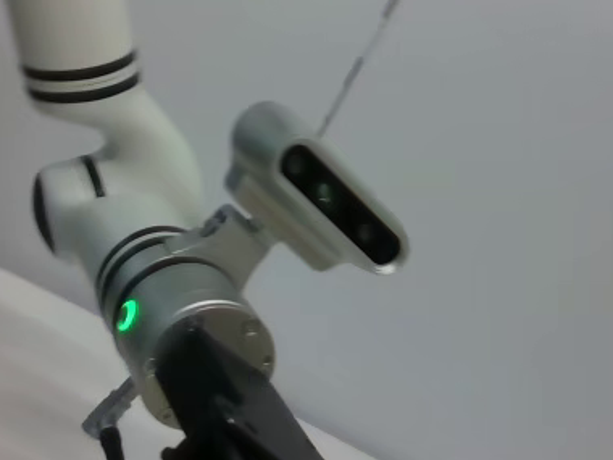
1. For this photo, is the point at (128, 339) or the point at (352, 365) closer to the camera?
the point at (128, 339)
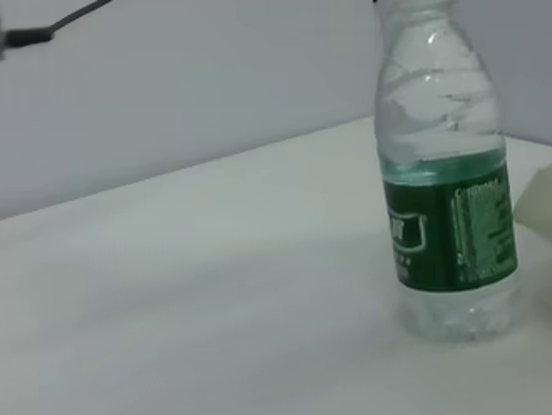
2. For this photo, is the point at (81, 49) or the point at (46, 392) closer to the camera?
the point at (46, 392)
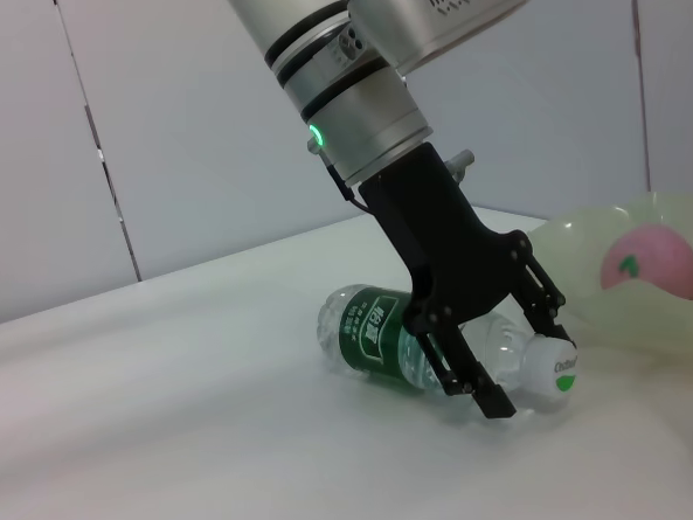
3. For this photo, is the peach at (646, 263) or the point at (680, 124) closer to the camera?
the peach at (646, 263)
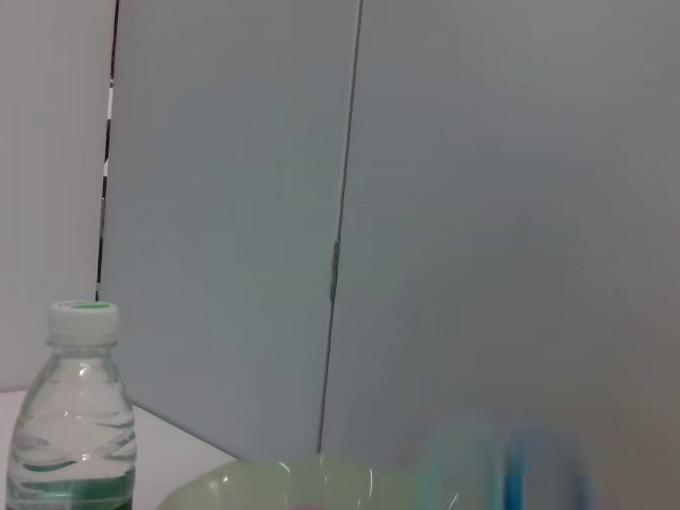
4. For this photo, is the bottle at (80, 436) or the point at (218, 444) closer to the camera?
the bottle at (80, 436)
